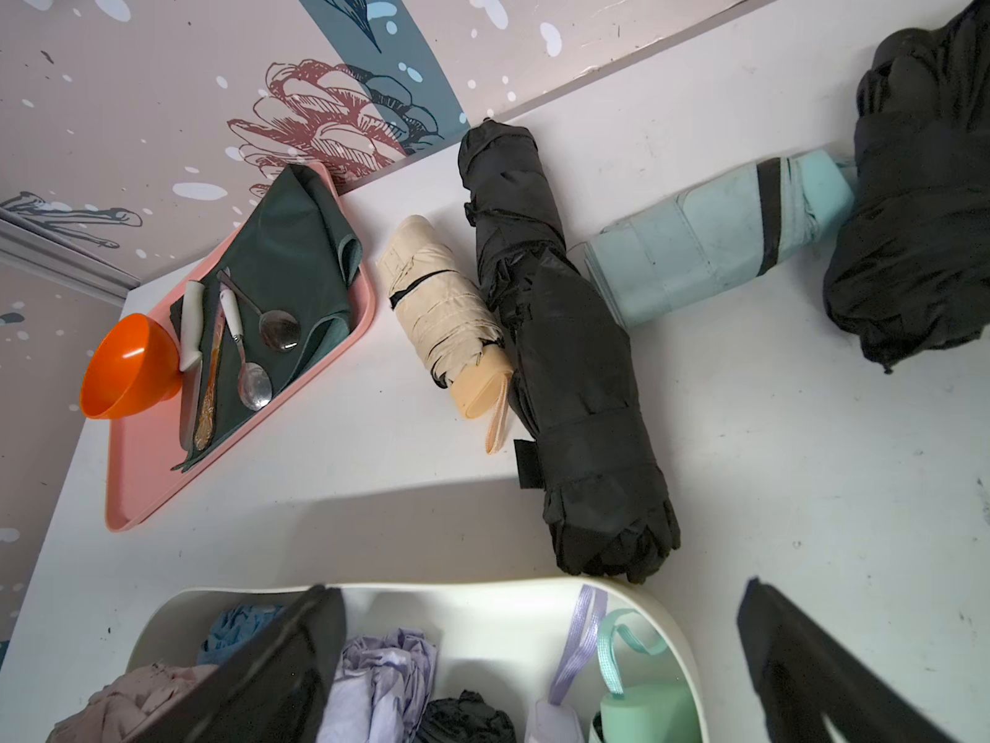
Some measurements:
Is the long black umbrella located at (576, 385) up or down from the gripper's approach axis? Down
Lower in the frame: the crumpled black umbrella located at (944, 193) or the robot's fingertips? The robot's fingertips
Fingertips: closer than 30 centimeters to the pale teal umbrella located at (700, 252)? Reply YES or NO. YES
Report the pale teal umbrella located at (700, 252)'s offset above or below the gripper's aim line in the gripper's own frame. Up: 3 centimeters
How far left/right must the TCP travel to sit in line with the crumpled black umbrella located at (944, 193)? Right: 18 centimeters
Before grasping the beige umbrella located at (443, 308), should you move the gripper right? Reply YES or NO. NO
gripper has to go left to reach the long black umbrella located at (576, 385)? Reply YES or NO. NO
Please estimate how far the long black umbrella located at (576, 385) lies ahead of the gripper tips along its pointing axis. 15 centimeters
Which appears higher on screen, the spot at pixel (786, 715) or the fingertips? The fingertips
